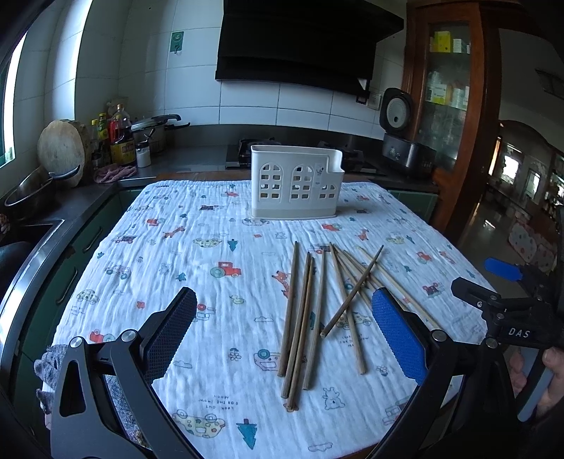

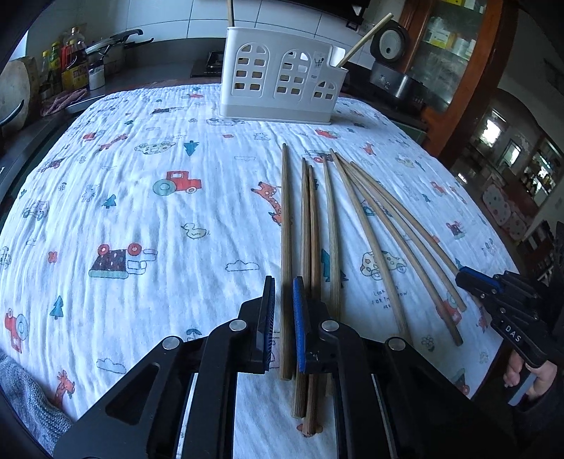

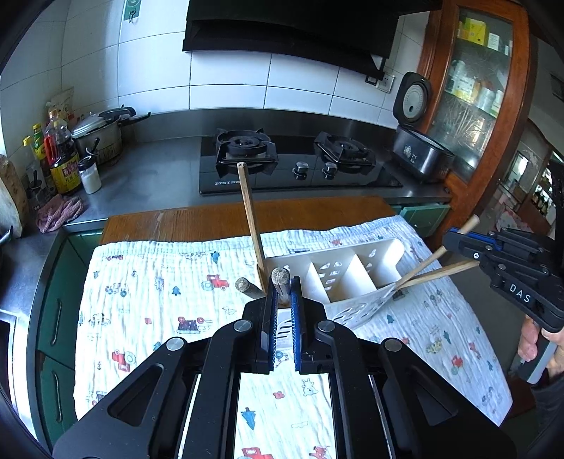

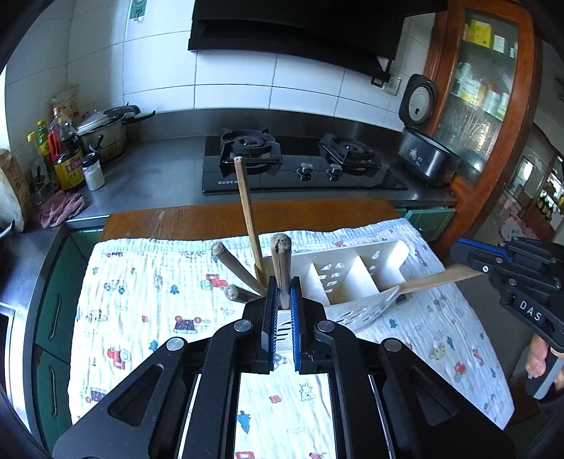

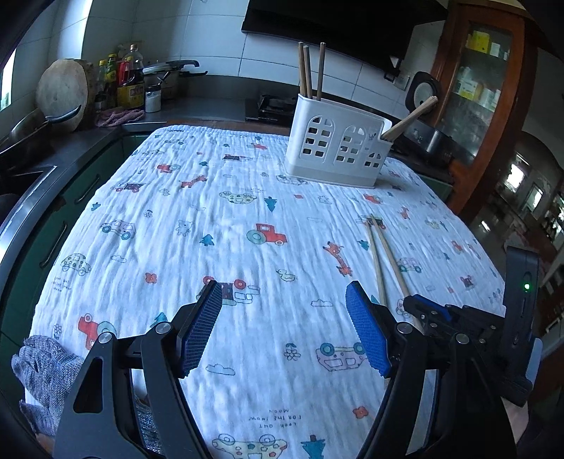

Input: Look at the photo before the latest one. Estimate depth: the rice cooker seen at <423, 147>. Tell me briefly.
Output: About 77.0 centimeters.
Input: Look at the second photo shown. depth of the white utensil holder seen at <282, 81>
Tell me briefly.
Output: I'd estimate 26.0 centimeters.
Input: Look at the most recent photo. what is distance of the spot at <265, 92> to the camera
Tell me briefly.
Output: 97.6 centimeters from the camera.
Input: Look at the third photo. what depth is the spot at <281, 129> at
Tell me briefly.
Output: The camera is 92.5 centimeters from the spot at <281, 129>.
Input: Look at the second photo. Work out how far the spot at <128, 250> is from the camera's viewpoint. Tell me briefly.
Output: About 12.5 centimeters from the camera.
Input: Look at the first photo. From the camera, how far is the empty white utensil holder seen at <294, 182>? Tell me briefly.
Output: 41.7 centimeters.
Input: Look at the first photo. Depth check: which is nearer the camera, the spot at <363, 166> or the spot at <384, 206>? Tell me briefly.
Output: Closer: the spot at <384, 206>
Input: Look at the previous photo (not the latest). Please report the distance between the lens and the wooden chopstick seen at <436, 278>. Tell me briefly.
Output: Approximately 18.5 centimeters.
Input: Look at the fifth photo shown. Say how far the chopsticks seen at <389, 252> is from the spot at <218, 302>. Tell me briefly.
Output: The distance is about 24.1 centimeters.
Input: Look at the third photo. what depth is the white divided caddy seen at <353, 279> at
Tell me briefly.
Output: I'd say 26.6 centimeters.
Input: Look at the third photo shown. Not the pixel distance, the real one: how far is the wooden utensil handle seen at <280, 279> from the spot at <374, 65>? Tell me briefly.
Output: Estimated: 111.3 centimeters.
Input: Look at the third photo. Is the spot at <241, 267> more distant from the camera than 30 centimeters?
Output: Yes
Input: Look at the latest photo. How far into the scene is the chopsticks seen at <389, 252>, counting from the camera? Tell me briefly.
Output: I'd say 27.1 centimeters.
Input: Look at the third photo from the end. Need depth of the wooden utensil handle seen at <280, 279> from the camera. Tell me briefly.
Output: Its depth is about 11.1 centimeters.
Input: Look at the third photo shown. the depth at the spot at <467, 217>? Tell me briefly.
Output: The spot at <467, 217> sits about 79.5 centimeters away.
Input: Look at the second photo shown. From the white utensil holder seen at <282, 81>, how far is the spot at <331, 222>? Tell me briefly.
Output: Just about 22.3 centimeters.
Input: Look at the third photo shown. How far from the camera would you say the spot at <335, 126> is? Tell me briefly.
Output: It's 99.1 centimeters away.
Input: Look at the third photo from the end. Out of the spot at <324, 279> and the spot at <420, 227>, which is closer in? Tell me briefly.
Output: Looks like the spot at <324, 279>.
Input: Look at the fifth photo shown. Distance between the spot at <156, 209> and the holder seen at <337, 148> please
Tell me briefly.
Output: 29.6 centimeters or so.
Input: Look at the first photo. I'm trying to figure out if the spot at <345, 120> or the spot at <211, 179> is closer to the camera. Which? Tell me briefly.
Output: The spot at <211, 179>.
